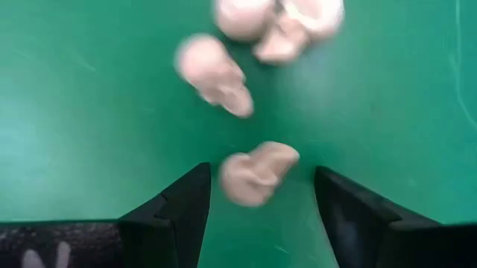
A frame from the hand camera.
- As viewed from the wrist camera, by how much is the cream skull located at column 207, row 68 above or below the gripper's line in centimetres? Just the number. Positive means down.
= -4.8
- In image terms, is the cream skull located at column 207, row 68 left of the end effector?
= Yes
- What is the depth value of the cream skull located at column 207, row 68 in centimetres? Just the number.
= 8.6
